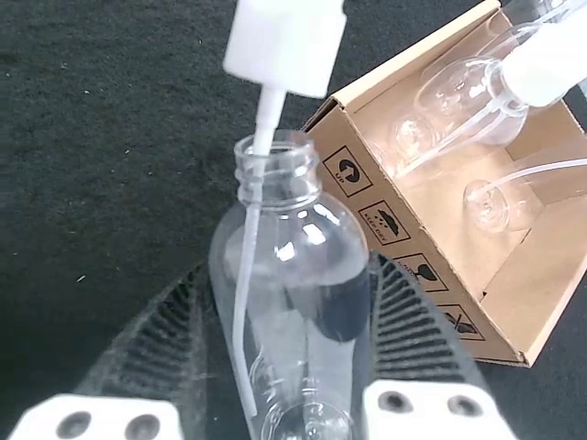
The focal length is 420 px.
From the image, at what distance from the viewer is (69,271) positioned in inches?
7.02

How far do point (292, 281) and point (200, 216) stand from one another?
0.341ft

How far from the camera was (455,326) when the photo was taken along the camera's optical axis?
0.217 meters

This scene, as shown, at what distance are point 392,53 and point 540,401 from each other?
25.3 centimetres

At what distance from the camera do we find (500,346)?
20.1cm

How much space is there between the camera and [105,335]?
0.581ft

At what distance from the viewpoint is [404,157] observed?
26.5cm

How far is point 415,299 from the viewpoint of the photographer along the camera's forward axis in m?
0.110

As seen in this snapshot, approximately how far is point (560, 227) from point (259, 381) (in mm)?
242

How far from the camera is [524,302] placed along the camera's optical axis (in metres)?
0.233

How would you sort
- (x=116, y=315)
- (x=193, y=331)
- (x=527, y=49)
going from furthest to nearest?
1. (x=116, y=315)
2. (x=527, y=49)
3. (x=193, y=331)

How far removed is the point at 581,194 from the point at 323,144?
19.6cm

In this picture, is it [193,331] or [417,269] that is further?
[417,269]

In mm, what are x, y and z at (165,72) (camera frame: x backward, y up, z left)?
(-220, 75, 65)

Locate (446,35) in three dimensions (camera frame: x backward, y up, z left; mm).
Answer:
(-249, 107, -94)

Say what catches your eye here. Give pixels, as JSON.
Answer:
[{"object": "clear bottle", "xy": [289, 257]}]

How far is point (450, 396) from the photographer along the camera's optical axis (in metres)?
0.081

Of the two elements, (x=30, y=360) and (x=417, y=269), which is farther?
(x=417, y=269)
